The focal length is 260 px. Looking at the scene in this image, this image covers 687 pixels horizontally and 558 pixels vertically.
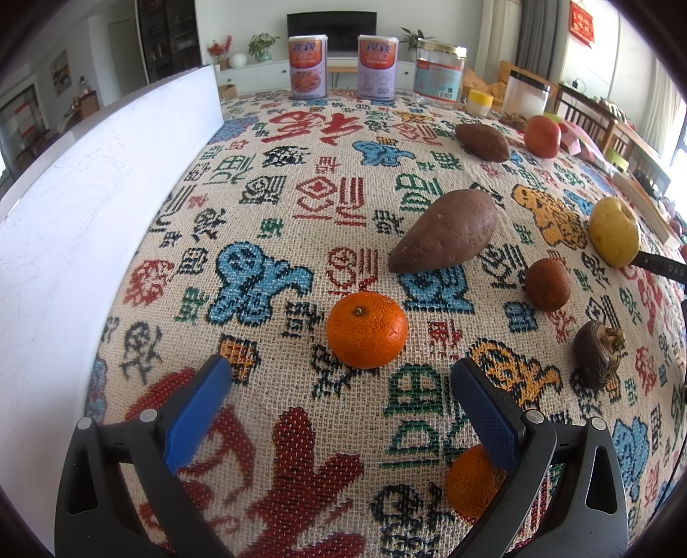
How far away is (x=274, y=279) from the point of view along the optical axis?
14.2 cm

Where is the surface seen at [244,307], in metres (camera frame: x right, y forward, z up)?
(-0.049, 0.131, -0.012)

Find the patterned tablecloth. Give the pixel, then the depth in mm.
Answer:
[335,180], 201 mm

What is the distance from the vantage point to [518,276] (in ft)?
0.473

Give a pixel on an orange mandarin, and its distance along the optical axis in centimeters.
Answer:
(366,330), 9.9 centimeters

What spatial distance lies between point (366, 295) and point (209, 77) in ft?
1.128

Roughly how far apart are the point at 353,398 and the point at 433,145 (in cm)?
27.0

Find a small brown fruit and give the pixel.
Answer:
(548,284)

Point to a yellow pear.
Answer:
[614, 231]

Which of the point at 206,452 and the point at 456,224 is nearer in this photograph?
the point at 206,452

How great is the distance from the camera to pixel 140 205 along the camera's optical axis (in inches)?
6.18

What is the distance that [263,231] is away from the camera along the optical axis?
0.541ft

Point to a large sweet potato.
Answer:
(446,231)

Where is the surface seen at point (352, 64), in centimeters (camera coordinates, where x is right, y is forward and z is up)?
(11.9, 187.3, 208.8)

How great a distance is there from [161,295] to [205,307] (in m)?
0.037

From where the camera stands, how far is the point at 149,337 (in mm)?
118

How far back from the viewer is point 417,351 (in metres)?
0.118

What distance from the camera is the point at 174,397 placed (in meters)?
0.071

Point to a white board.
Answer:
(86, 206)

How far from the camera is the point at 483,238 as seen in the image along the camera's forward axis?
12.9 centimetres

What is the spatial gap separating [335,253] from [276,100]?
1.294ft

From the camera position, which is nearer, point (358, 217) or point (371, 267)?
point (371, 267)
